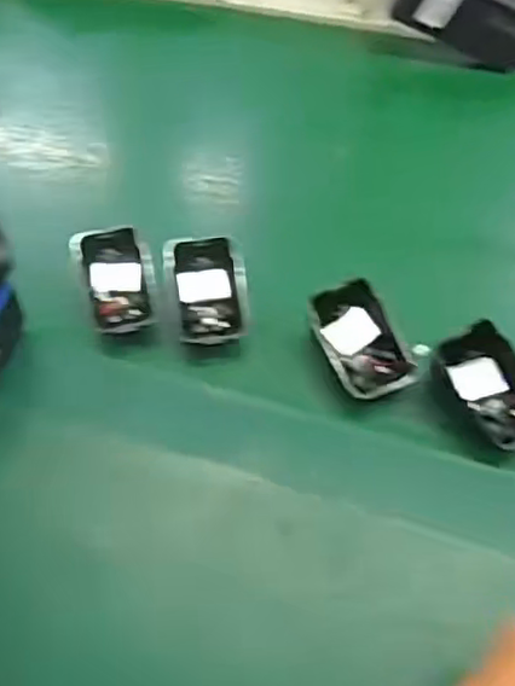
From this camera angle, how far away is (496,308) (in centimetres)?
82.3

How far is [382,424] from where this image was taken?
0.471 meters

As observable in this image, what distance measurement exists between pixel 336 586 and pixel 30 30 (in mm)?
662

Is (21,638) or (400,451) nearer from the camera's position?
(21,638)

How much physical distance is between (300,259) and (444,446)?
0.431 meters

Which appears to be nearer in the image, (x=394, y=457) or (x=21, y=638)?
(x=21, y=638)

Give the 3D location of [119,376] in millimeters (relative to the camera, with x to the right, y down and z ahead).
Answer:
(-89, 21, 471)

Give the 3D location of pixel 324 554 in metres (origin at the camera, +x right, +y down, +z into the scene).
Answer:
(0.034, 0.113, 0.410)

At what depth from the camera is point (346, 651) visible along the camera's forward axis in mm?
392

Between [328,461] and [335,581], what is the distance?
3.11 inches

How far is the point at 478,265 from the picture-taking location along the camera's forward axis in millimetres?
805

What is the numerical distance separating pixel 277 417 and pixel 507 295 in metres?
0.431

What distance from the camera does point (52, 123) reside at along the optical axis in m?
0.855

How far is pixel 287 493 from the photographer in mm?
424

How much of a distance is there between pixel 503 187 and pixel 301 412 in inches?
15.63

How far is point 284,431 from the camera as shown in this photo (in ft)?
1.533

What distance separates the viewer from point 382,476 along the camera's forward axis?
18.08 inches

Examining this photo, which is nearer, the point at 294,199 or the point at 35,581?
the point at 35,581

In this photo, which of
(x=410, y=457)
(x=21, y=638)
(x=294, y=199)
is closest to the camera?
(x=21, y=638)

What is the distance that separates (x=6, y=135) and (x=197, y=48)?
0.308m

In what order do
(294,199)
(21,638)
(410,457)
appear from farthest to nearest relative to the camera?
(294,199)
(410,457)
(21,638)

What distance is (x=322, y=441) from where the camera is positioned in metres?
0.466

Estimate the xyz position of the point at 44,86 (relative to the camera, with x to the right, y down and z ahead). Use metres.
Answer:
(-0.246, -0.294, 0.838)
